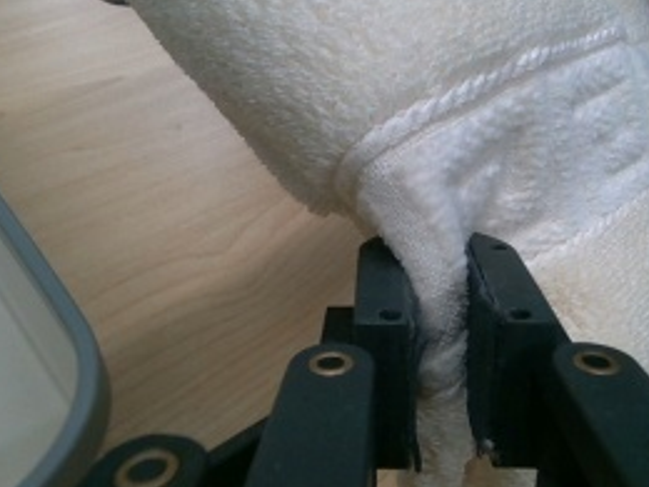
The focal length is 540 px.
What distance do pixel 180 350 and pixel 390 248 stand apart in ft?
0.538

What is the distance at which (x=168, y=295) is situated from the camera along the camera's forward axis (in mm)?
256

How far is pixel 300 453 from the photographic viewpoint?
0.056 m

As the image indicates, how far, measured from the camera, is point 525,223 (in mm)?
110

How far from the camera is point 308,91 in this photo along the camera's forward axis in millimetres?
89

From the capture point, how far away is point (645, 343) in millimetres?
107

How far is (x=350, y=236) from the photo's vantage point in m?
0.290

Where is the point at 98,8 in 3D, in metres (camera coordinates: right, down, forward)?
(-0.165, -0.173, 0.416)

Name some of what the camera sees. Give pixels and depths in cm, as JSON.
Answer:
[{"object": "towel", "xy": [497, 108], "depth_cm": 10.0}]

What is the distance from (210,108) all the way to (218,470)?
314mm

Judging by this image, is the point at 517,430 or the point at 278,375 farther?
the point at 278,375

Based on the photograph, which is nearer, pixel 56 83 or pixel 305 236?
pixel 305 236

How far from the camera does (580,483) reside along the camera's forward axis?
6.7 cm

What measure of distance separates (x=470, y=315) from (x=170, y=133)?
0.278m

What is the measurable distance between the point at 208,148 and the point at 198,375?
5.76 inches

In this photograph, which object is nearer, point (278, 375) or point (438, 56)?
point (438, 56)

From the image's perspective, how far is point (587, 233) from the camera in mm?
115

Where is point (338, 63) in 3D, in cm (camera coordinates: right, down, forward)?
(0.3, -2.9, 8.9)
